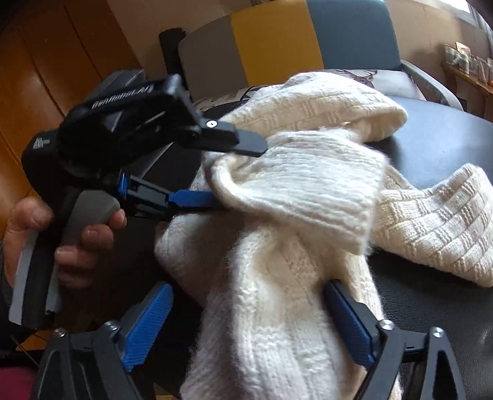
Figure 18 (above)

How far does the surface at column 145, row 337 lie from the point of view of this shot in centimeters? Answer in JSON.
{"answer_cm": 6.8}
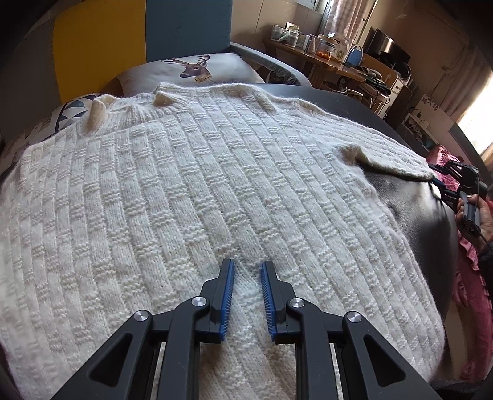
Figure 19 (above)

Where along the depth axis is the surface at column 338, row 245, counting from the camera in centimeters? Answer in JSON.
{"answer_cm": 14.1}
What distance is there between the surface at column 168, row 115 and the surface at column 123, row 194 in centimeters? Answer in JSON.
{"answer_cm": 11.7}
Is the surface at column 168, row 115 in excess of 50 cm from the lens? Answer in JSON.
{"answer": false}
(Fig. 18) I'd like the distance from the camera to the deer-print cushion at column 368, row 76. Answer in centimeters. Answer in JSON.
{"answer_cm": 57.8}
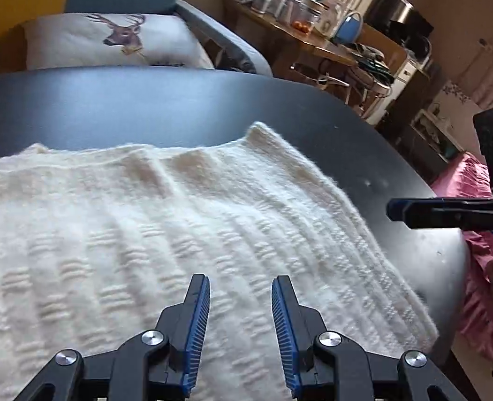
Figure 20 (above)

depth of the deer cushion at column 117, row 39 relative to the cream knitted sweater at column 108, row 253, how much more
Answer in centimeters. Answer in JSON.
{"answer_cm": 41.4}
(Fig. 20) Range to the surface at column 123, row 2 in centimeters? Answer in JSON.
{"answer_cm": 66.2}
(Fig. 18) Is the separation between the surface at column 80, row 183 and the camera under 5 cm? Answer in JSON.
{"answer": false}
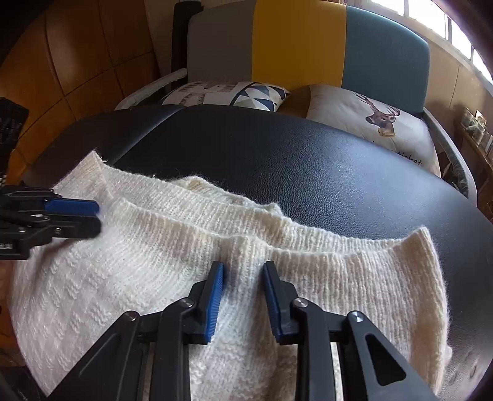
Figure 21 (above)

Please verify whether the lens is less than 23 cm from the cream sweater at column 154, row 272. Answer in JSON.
{"answer": true}
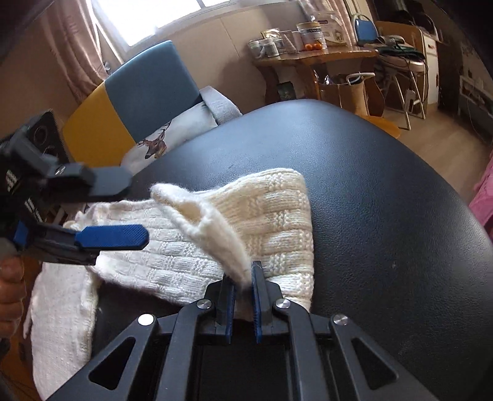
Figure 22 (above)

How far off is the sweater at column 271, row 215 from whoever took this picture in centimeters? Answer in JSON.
{"answer_cm": 12.8}
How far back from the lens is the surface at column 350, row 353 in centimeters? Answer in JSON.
{"answer_cm": 4.3}
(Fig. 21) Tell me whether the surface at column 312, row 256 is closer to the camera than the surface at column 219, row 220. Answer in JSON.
{"answer": true}
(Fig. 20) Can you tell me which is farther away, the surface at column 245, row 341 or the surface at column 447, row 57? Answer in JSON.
{"answer": "surface at column 447, row 57"}
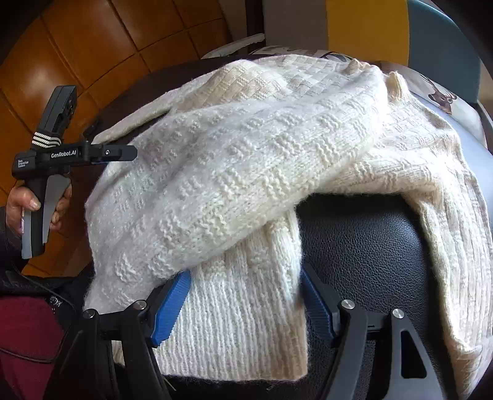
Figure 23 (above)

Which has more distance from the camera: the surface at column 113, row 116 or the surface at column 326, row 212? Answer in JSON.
{"answer": "surface at column 113, row 116"}
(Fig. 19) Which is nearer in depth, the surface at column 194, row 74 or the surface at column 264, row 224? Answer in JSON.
{"answer": "surface at column 264, row 224"}
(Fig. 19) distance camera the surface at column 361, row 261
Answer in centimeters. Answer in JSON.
{"answer_cm": 13.7}
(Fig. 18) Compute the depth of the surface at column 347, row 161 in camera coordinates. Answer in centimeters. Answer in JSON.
{"answer_cm": 11.5}
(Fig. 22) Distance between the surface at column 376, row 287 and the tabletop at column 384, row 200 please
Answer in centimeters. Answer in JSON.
{"answer_cm": 7.2}
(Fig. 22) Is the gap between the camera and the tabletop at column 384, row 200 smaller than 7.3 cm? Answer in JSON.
{"answer": false}
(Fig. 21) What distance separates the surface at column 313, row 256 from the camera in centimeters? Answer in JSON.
{"answer_cm": 12.0}
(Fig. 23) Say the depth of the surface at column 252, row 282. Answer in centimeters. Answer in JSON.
{"answer_cm": 11.5}
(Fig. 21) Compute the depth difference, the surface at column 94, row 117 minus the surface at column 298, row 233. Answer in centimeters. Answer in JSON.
{"answer_cm": 34.7}
